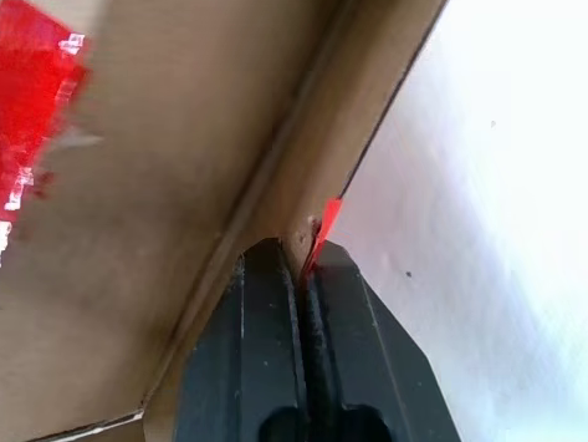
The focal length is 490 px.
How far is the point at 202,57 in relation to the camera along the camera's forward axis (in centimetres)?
8.8

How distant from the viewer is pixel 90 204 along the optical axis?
8.4 cm

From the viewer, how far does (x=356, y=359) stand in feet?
0.207

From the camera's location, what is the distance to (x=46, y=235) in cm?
7.8

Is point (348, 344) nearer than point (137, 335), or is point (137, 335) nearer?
point (348, 344)

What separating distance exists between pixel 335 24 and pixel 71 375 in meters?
0.097

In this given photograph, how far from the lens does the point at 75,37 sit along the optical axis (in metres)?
0.070

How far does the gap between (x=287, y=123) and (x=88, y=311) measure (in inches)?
2.40

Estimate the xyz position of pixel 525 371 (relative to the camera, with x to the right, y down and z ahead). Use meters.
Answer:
(0.047, 0.031, 0.102)

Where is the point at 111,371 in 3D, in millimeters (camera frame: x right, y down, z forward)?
(-42, 35, 110)

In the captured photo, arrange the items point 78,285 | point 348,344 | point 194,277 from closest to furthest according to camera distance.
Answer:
point 348,344 < point 78,285 < point 194,277

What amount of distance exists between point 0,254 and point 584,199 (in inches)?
4.25

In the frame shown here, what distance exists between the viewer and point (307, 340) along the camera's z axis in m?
0.069

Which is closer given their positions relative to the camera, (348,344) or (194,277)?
(348,344)

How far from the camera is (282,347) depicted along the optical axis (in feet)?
0.206

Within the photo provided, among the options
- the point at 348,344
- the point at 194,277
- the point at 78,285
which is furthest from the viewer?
the point at 194,277

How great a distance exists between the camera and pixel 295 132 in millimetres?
113

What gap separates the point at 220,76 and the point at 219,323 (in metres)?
0.051

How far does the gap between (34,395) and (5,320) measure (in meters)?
0.023

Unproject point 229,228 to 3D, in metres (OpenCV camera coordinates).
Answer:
(-0.016, 0.002, 0.118)

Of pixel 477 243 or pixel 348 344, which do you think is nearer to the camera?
pixel 348 344

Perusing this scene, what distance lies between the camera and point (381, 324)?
0.069 m

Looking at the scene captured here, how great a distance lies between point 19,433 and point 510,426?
10.2 cm
